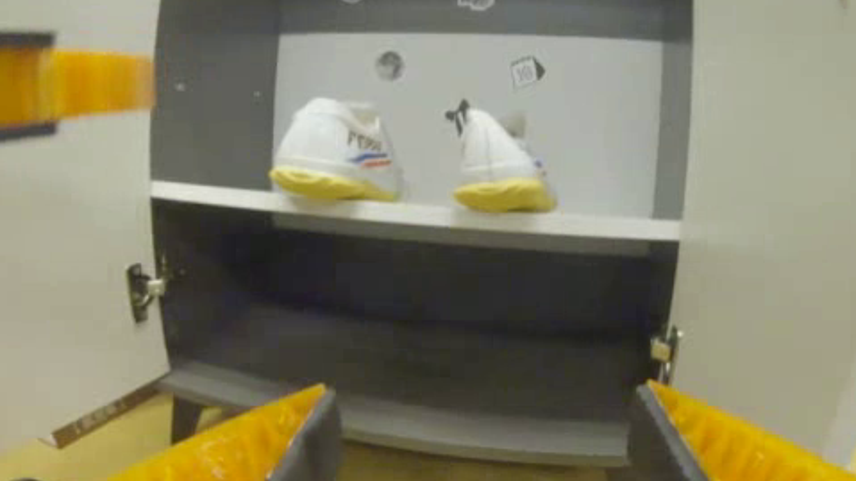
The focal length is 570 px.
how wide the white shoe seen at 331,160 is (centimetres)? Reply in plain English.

Roughly 9.1cm.

